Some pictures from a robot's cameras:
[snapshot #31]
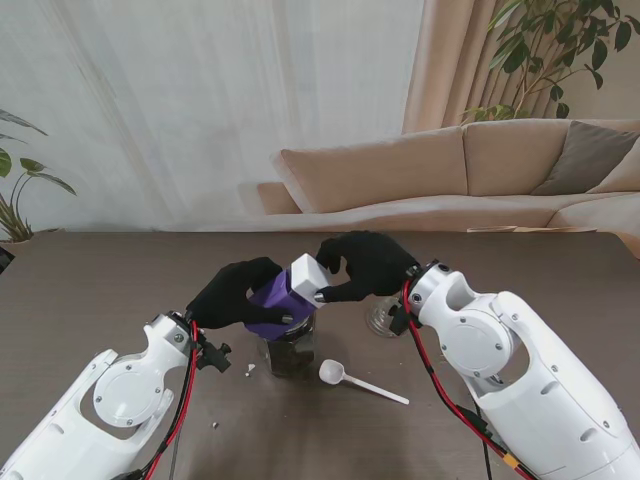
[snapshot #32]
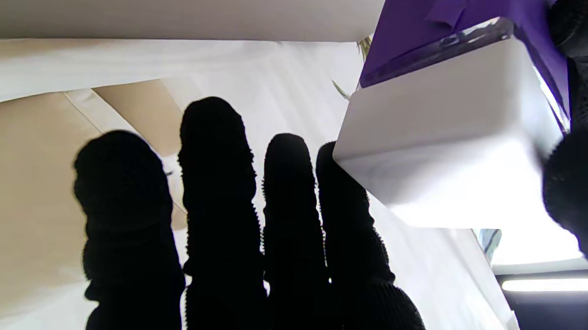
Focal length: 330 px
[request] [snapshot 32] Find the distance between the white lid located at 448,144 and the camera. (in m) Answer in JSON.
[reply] {"answer_m": 0.080}
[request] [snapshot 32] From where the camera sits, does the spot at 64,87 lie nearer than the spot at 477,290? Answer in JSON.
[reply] {"answer": true}
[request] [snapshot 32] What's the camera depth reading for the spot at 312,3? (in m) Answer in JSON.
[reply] {"answer_m": 0.588}
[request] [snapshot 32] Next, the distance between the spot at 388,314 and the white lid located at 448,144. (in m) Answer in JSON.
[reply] {"answer_m": 0.052}
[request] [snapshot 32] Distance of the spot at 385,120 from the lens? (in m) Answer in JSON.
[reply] {"answer_m": 0.097}
